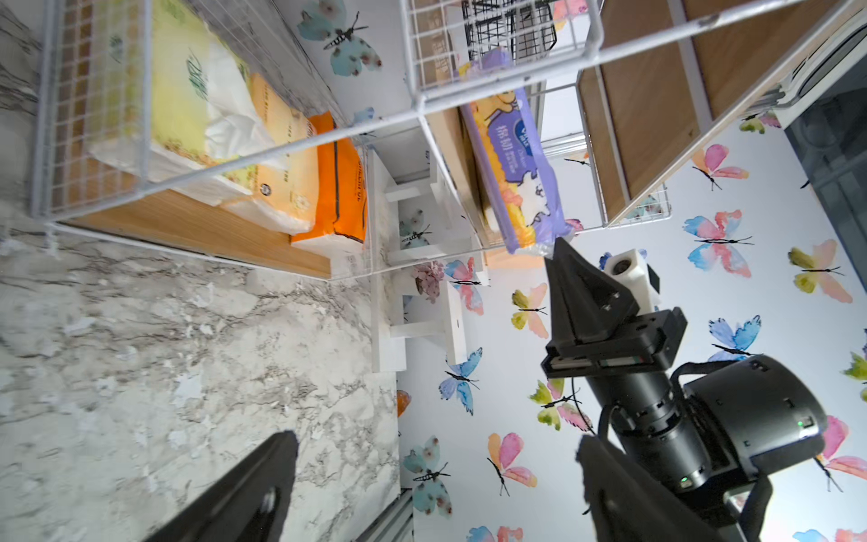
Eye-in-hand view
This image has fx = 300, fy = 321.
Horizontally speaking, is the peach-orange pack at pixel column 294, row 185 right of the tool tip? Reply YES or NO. NO.
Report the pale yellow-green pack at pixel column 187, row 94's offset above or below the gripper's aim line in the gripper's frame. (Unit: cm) Up 9.9 centimeters.
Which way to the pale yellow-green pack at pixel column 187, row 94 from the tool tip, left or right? Left.
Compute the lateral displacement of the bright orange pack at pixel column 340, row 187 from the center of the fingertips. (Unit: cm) Left 12.2 centimeters.
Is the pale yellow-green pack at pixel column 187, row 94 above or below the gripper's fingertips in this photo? Above.
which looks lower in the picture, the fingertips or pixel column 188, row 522 Pixel column 188, row 522.
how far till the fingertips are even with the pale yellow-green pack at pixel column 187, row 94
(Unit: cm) 17.9 centimeters.
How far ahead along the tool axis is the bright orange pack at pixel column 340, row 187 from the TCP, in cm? 32.9 centimeters.
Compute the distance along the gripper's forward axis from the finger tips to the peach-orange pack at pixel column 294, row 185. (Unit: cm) 27.0 centimeters.
